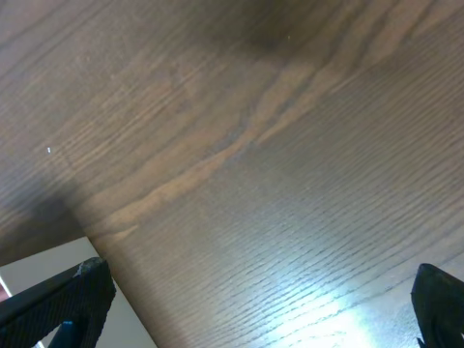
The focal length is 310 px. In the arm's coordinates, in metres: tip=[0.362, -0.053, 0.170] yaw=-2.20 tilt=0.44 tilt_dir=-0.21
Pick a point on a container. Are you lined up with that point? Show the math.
Container: at (18, 275)
Going straight down, the gripper lands at: (298, 207)
Gap right in the image ≈ -0.203 m
Gap up in the image ≈ -0.047 m
Image right, in the arm's axes = (cos(yaw), sin(yaw)) = (cos(-2.20), sin(-2.20)) = (-0.589, -0.808)
Image up, in the arm's axes = (-sin(yaw), cos(yaw)) = (0.808, -0.589)
Move = gap right × image right + gap up × image up = -0.203 × (-0.589, -0.808) + (-0.047) × (0.808, -0.589) = (0.082, 0.192) m
New position = tip + move = (0.362, -0.053) + (0.082, 0.192) = (0.444, 0.139) m
Length of the move = √(0.082² + 0.192²) = 0.209 m
Lined up (within 0.02 m)? 0.209 ≥ 0.02, so no
